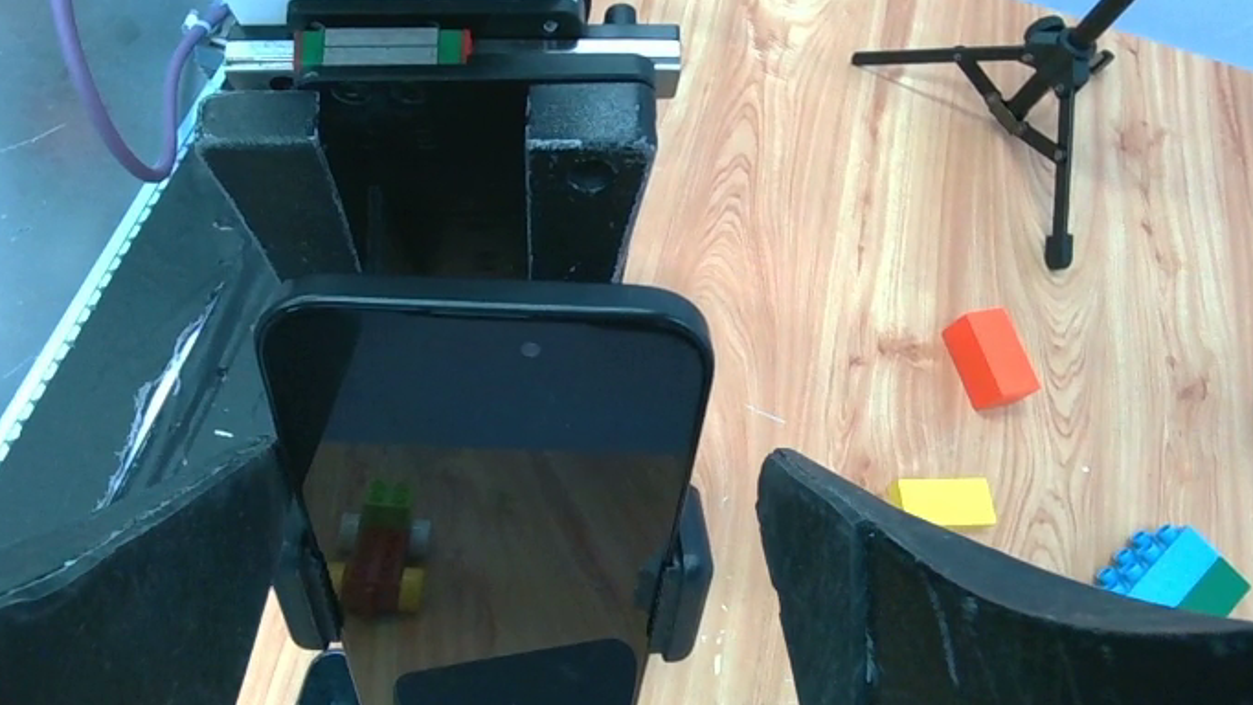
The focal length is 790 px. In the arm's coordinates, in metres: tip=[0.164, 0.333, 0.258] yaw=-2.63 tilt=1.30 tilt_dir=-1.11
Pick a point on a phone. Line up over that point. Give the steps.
Phone: at (487, 402)
Where the gripper would land: (458, 613)
Error right in the picture ~ -0.009 m (measured in the arm's xy plane; from this camera angle, the point appears right of the landing spot)
Error up in the picture ~ 0.000 m
Picture right, in the arm's axes = (cos(yaw), sin(yaw)) = (cos(-2.63), sin(-2.63)) = (-0.872, -0.490)
Picture up, in the arm's axes = (-sin(yaw), cos(yaw)) = (0.490, -0.872)
Move = error right * picture right + error up * picture up = -0.009 * (-0.872, -0.490) + 0.000 * (0.490, -0.872) = (0.008, 0.004) m
Target = tip + move = (0.164, 0.333) + (0.008, 0.004) = (0.172, 0.337) m
Length of the move = sqrt(0.008**2 + 0.004**2) = 0.009 m
Already lined up (within 0.02 m)? 0.009 < 0.02, so yes
